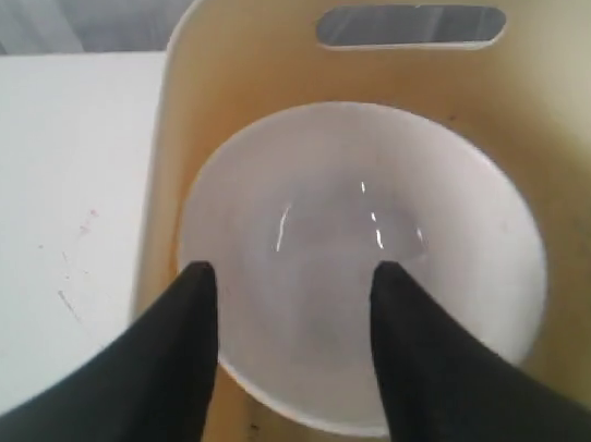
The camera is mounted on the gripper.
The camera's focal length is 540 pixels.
teleop check: sideways distance from claw to the circle bin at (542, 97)? Reply in plain English. -> It comes to 107 mm right.
What's the z-distance of the circle bin from the camera? Reply in plain English. -> The depth is 230 mm.
Where does the circle bin lie vertically with respect to the gripper's line of approach, according to the wrist camera? Reply in plain English. -> 15 mm up.
